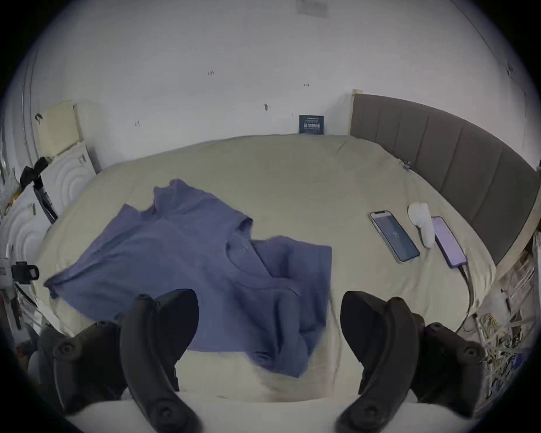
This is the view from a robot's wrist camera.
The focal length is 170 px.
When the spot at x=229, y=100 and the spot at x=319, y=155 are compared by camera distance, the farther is the spot at x=229, y=100.
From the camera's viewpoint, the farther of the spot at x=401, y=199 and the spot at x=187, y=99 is the spot at x=187, y=99.
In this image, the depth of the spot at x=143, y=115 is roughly 81.9 centimetres.
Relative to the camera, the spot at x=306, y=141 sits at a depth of 79.4 centimetres.
